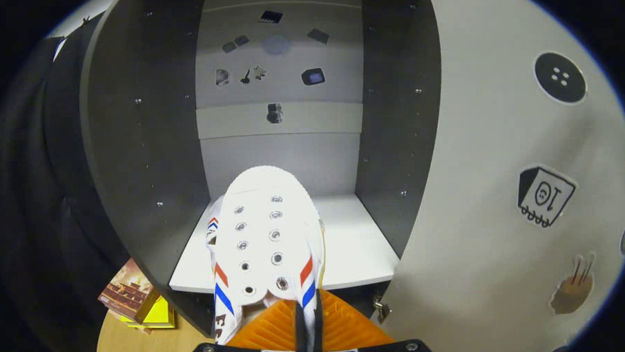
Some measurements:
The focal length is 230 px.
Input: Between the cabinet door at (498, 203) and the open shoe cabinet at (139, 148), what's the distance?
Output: approx. 37.1cm
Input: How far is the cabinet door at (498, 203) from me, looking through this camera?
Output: approx. 13.0cm
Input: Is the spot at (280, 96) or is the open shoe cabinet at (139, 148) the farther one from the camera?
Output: the spot at (280, 96)
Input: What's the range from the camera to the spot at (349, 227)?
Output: approx. 38.7cm
